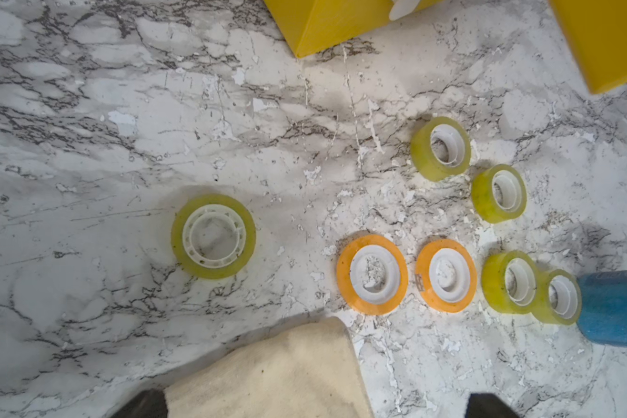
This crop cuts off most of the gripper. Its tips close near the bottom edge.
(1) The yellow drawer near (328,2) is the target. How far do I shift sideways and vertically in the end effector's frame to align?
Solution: 0.8 cm to the right, 11.5 cm up.
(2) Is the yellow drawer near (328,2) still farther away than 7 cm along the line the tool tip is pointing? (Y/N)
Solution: Y.
